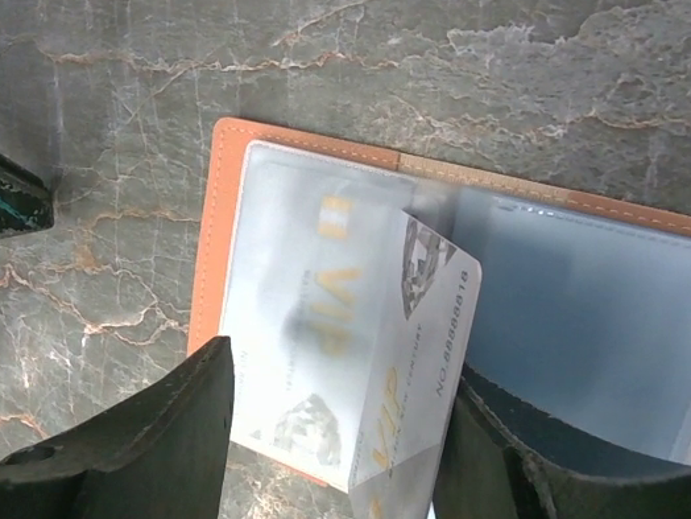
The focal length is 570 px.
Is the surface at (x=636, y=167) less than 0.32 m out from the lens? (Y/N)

Y

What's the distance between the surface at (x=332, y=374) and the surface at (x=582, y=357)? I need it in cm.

6.8 cm

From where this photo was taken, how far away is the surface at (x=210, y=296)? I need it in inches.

Close to 7.4 in.

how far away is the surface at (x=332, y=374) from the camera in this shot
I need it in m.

Somewhere near 0.166 m.

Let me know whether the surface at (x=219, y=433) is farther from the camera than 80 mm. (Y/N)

Y

